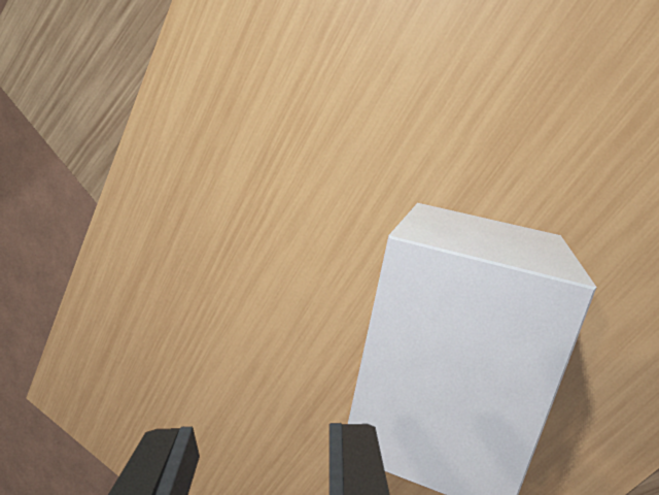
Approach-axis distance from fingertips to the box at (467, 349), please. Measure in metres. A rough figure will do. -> About 0.07 m.
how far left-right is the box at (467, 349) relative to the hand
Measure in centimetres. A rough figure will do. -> Best guess: 6 cm right.
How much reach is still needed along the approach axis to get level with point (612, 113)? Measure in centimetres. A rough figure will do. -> That'd be 15 cm.
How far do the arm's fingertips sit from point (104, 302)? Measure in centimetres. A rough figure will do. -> 28 cm.
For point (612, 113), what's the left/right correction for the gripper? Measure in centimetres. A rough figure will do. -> Best guess: 14 cm right.
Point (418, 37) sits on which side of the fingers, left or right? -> From what I can see, right.
